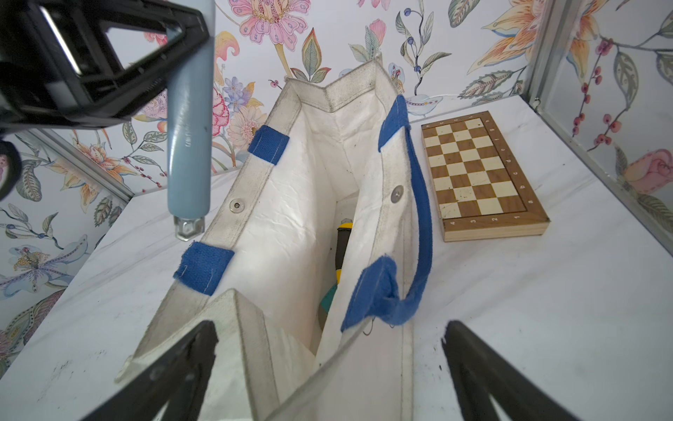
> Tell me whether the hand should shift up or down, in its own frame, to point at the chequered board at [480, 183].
down
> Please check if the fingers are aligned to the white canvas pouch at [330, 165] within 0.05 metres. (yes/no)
Yes.
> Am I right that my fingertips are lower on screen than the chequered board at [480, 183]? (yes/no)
Yes.
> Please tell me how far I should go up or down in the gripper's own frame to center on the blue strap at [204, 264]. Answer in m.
0.045 down
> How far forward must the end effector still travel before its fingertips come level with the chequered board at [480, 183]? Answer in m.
0.273
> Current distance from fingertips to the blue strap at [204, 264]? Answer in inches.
5.9
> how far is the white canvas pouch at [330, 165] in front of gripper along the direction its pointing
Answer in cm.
26.9
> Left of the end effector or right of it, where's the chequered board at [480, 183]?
right
